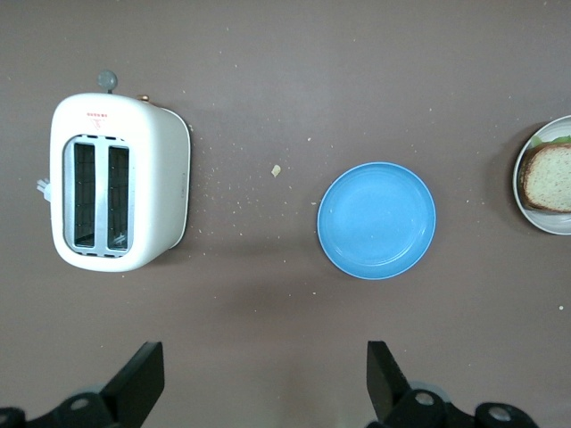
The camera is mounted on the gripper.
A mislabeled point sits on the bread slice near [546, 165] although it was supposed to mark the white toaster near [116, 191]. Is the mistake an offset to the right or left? Right.
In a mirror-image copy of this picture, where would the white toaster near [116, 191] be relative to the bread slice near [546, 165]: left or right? Right.
